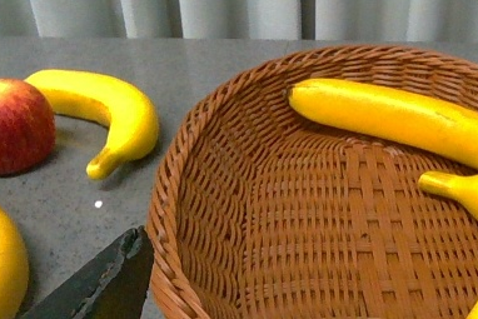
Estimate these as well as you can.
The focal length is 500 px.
Q: With x increasing rightward in the image, would sorting the list [the apple, the yellow banana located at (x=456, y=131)] by ascending x leave it unchanged?
A: yes
Q: Hooking the yellow banana and towing it rightward across the picture would take it which way, toward the centre or away from the centre?
A: away from the centre
Q: Which way, left or right, should a helper shove the apple, as seen by the camera, so the gap between it and the gripper grows?
A: left
